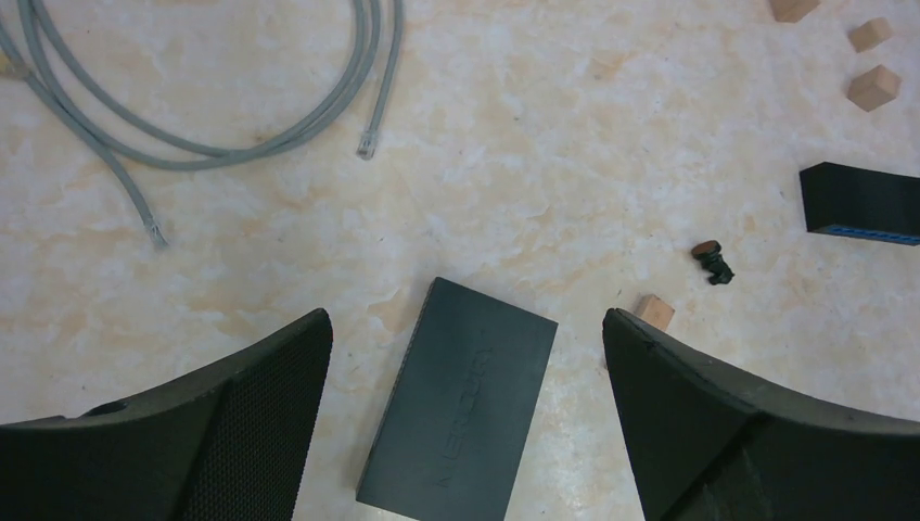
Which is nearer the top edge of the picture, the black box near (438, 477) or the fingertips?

the fingertips

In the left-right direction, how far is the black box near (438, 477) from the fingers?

left by 1.9 cm

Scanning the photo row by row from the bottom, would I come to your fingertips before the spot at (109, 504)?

no

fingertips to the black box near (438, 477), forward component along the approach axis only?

1.0 cm

